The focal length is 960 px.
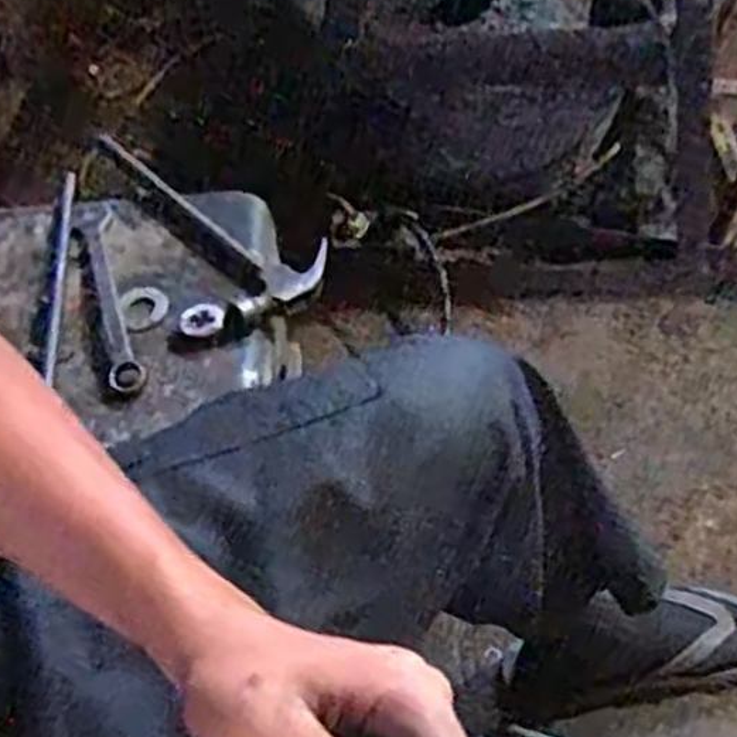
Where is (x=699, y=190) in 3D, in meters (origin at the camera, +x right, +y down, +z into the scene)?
(0.449, -0.235, 1.360)

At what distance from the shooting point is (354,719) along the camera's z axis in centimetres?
30.3

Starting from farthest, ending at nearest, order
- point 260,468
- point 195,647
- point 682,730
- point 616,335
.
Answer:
1. point 616,335
2. point 682,730
3. point 260,468
4. point 195,647

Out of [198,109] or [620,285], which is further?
[198,109]

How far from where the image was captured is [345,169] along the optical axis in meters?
1.95

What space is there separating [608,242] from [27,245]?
0.81 m

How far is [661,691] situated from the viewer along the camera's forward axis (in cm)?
91.2

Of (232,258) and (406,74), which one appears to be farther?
(406,74)

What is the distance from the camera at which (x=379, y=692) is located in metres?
0.30

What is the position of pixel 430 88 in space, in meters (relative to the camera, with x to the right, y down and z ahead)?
(0.113, -0.496, 1.844)

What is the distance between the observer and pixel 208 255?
81.5 centimetres

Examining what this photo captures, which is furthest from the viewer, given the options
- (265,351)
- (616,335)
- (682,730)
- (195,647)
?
(616,335)

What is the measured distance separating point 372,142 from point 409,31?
0.20 metres

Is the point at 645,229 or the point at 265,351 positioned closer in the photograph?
the point at 265,351

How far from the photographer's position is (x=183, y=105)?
1.95 metres

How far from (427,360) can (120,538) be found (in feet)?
0.79

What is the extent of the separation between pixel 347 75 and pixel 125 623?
5.530 ft

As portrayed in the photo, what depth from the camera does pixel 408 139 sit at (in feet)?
6.21

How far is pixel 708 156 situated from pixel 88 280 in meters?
0.91

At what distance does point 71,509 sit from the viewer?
376mm

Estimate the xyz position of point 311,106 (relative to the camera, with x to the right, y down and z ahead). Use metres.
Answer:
(-0.110, -0.497, 1.970)

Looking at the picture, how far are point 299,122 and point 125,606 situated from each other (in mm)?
1689

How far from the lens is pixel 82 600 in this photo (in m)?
0.39
